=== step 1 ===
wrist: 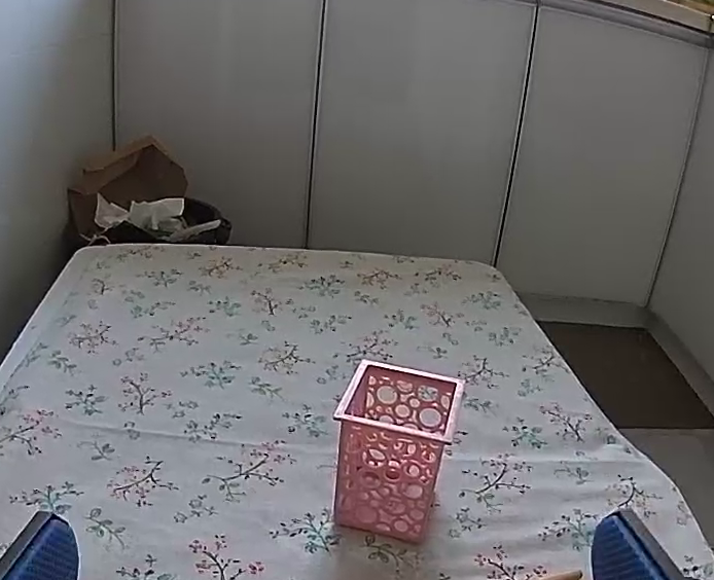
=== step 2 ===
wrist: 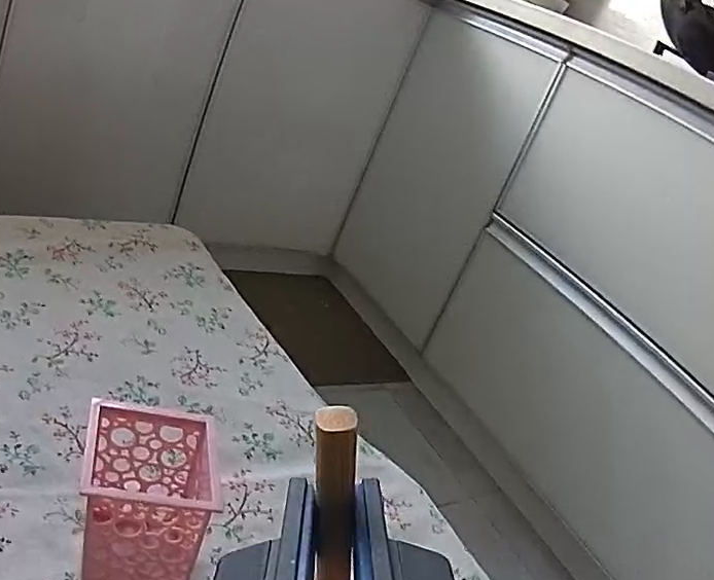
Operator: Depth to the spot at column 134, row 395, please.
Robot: 48.8cm.
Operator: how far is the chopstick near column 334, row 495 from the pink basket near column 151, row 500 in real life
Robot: 21.7cm.
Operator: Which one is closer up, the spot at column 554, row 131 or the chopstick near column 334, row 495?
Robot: The chopstick near column 334, row 495.
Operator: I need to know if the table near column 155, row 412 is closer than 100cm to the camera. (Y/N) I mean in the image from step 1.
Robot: Y.
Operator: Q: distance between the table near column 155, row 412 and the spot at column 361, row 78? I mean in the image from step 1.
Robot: 78.5cm.
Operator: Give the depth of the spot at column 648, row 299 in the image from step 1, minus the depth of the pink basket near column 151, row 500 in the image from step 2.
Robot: 104.0cm.
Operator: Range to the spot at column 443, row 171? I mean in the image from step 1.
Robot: 118.6cm.
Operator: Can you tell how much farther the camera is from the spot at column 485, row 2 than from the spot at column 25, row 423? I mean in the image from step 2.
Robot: 64.0cm.
